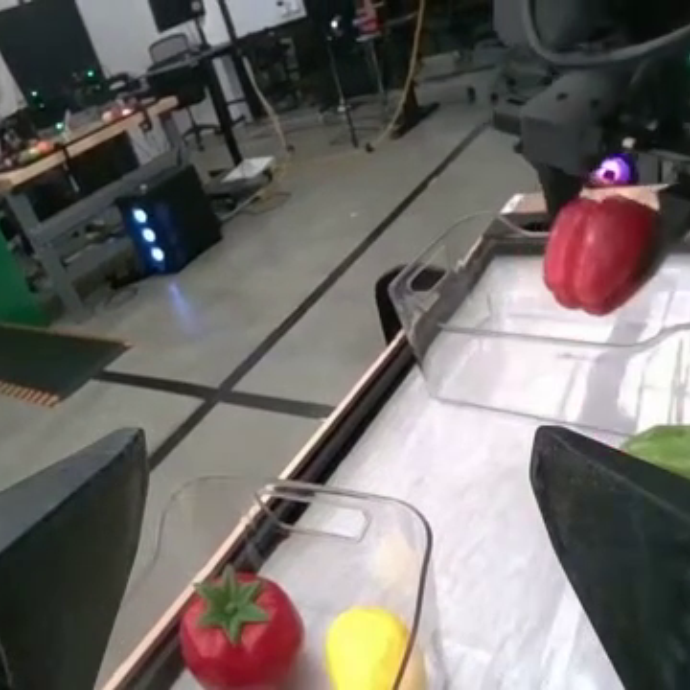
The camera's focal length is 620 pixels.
| tip-to-lemon at pixel (370,643) offset (cm; positive means right and down and forward) | [+3.5, +19.8, +15.5] |
| tip-to-tomato at pixel (236,623) offset (cm; use signs: + is right and down and forward) | [-3.6, +20.2, +17.2] |
